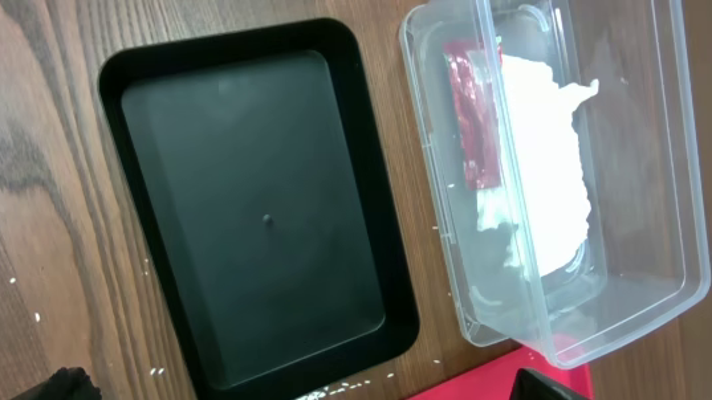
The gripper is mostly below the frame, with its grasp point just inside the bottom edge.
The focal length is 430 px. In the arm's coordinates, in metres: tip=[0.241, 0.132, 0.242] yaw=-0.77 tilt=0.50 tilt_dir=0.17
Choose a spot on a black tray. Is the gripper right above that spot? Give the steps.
Black tray: at (264, 211)
Going straight down, the gripper lands at: (201, 262)
Error right in the picture: about 0.050 m
Error up in the picture: about 0.040 m
Picture right, in the arm's axes = (cos(yaw), sin(yaw)) = (cos(-0.77), sin(-0.77)) = (0.718, -0.696)
Picture up, in the arm's axes = (-sin(yaw), cos(yaw)) = (0.696, 0.718)
Move = error right * picture right + error up * picture up = 0.050 * (0.718, -0.696) + 0.040 * (0.696, 0.718) = (0.064, -0.006) m
Target = tip + move = (0.241, 0.132) + (0.064, -0.006) = (0.305, 0.126) m
Distance to move = sqrt(0.064^2 + (-0.006)^2) = 0.064 m
Lined up (within 0.02 m)? 0.064 >= 0.02, so no
